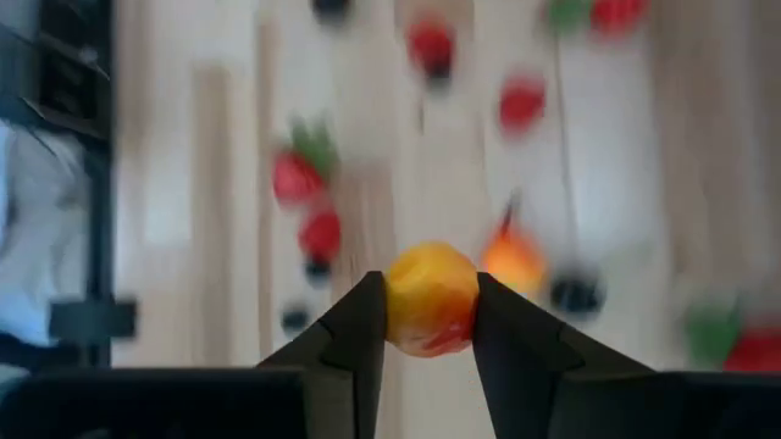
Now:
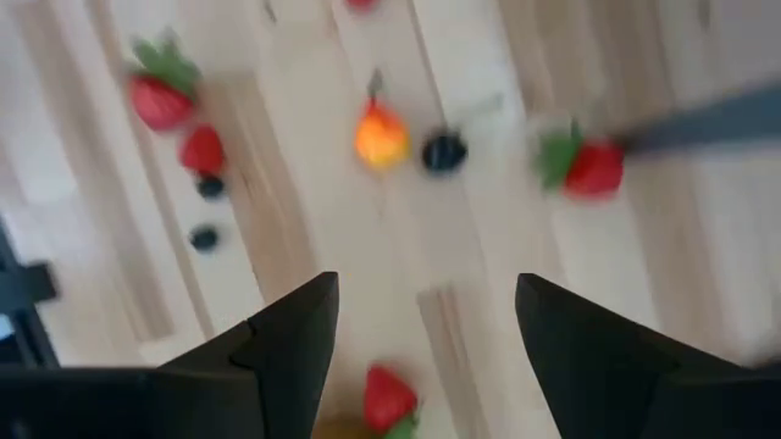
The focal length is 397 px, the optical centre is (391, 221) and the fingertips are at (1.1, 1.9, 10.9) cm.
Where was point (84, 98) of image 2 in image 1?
[227, 157]
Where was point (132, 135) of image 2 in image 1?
[256, 200]
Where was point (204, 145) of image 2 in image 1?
[323, 229]
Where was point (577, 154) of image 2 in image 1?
[736, 340]
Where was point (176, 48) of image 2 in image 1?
[327, 135]
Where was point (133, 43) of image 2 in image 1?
[290, 122]
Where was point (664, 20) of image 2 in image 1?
out of view
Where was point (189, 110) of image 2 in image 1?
[321, 192]
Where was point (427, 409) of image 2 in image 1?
out of view
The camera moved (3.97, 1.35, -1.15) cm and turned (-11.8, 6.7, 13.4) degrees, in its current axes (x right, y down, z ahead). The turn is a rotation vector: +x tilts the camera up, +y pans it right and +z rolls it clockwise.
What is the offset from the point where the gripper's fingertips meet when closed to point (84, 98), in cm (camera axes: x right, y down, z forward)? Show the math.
In image 1: (227, 157)
Lens distortion: small
With the camera's turn undone = (227, 157) rotated by (11.8, -6.7, -13.4) degrees = (138, 114)
Parallax in x = 138 - 84 = 54 px
Pixels from centre = 138 - 391 = -253 px
Depth = (focal length * move right - pixels from centre * move ahead) / parallax = (397 * 3.97 - (-253) * (-1.15)) / 54 = (1576.09 - 290.95) / 54 = 1285.14 / 54 = 23.8 cm
Right of the camera: about -18.6 cm
Down from the camera: about -7.5 cm
Offset = (right, down, depth) - fingertips = (-18.6, -7.5, 23.8) - (1.1, 1.9, 10.9) = (-19.7, -9.4, 12.9) cm
Between the fingers? no
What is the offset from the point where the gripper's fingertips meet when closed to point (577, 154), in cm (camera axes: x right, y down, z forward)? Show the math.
In image 1: (736, 340)
Lens distortion: small
With the camera's turn undone = (736, 340) rotated by (11.8, -6.7, -13.4) degrees = (664, 181)
Parallax in x = 664 - 577 = 87 px
Pixels from centre = 664 - 391 = 273 px
Depth = (focal length * move right - pixels from centre * move ahead) / parallax = (397 * 3.97 - 273 * (-1.15)) / 87 = (1576.09 - (-313.95)) / 87 = 1890.04 / 87 = 21.7 cm
Right of the camera = (x - centre x) * depth / focal length = (577 - 391) * 21.7 / 397 = 10.2 cm
Down from the camera = (y - centre y) * depth / focal length = (154 - 221) * 21.7 / 397 = -3.7 cm
Offset = (right, down, depth) - fingertips = (10.2, -3.7, 21.7) - (1.1, 1.9, 10.9) = (9.1, -5.6, 10.8) cm
Between the fingers? no
